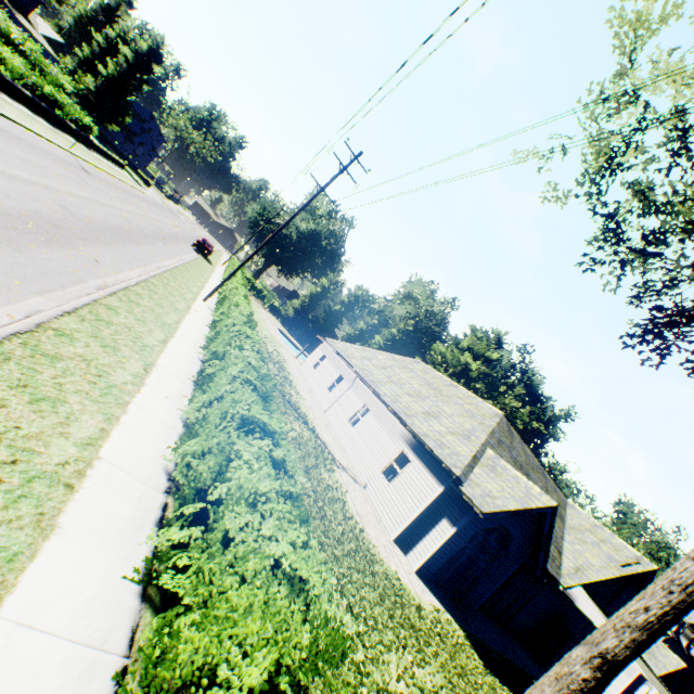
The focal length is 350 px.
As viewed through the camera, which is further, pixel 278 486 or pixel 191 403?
pixel 191 403

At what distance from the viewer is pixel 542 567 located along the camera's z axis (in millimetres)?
13586

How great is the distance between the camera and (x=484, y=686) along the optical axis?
31.1 feet

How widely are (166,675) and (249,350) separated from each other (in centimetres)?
763

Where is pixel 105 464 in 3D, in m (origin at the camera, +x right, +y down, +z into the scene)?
(-3.31, 1.61, 4.76)

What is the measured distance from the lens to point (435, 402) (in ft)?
65.4

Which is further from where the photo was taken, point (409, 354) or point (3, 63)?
point (409, 354)

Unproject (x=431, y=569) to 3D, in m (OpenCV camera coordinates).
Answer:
(3.03, 8.04, 12.52)

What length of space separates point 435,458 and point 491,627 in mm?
8219

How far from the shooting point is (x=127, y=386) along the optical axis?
6.63 metres

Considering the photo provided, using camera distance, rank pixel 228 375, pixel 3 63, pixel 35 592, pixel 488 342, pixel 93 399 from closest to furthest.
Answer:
pixel 35 592 < pixel 93 399 < pixel 228 375 < pixel 3 63 < pixel 488 342

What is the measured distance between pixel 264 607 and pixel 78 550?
2394mm

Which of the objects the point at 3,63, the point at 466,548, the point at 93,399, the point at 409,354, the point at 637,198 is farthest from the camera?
the point at 409,354

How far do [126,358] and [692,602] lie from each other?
1123 centimetres

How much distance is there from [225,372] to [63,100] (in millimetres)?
29303

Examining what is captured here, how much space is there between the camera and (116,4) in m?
73.9

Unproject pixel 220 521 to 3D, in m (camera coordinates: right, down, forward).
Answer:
(-1.38, 1.90, 3.79)

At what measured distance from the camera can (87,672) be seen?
2902 millimetres

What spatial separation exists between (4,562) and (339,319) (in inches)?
2114

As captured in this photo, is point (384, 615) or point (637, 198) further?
point (637, 198)

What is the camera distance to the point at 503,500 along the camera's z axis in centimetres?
1241

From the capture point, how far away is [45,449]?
4.18m

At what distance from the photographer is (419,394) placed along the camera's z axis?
68.6 ft
